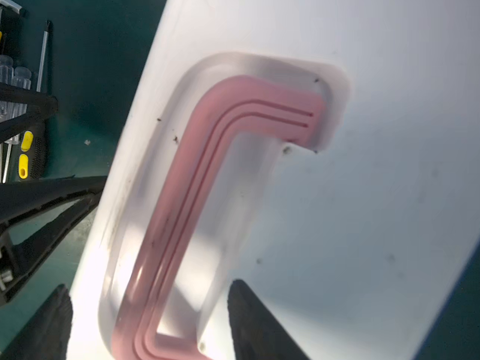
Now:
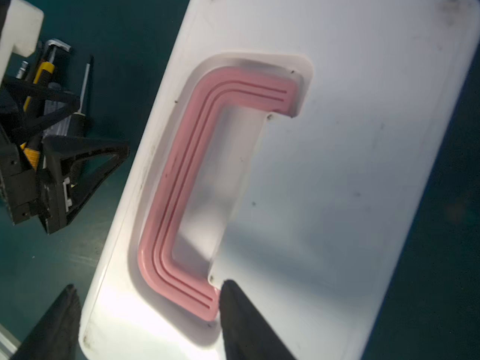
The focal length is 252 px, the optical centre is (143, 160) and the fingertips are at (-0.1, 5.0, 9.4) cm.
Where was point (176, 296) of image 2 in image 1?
out of view
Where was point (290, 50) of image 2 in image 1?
[321, 55]
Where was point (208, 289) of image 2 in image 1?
[199, 358]
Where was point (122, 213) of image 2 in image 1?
[87, 274]
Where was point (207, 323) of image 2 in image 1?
out of view
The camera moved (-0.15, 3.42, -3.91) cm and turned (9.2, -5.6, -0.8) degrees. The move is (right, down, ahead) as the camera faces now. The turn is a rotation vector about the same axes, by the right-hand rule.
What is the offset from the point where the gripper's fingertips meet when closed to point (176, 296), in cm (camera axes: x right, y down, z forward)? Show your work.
Match in image 1: out of view, so can't triangulate
Estimated depth ≈ 14.1 cm
Right of the camera ≈ 1.8 cm
Down from the camera ≈ 7.2 cm
Offset = (right, down, depth) - fingertips = (1.8, 7.2, 14.1) - (-0.1, 5.0, 9.4) = (1.9, 2.2, 4.7) cm
Between the fingers? no
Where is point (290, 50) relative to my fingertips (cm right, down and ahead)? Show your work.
Match in image 1: (321, 55)
Lens distortion: small
Without the rotation = (321, 55) rotated by (-9.2, 5.6, 0.8) degrees = (351, 97)
Shift in x = 351 - 290 = 61 px
Pixels from centre = 351 - 143 = 208 px
Depth = (focal length * move right - pixels from centre * move ahead) / shift = (252 * (-0.15) - 208 * (-3.91)) / 61 = (-37.8 - (-813.28)) / 61 = 775.48 / 61 = 12.7 cm
Right of the camera ≈ 7.4 cm
Down from the camera ≈ -5.2 cm
Offset = (right, down, depth) - fingertips = (7.4, -5.2, 12.7) - (-0.1, 5.0, 9.4) = (7.5, -10.2, 3.3) cm
Between the fingers? no
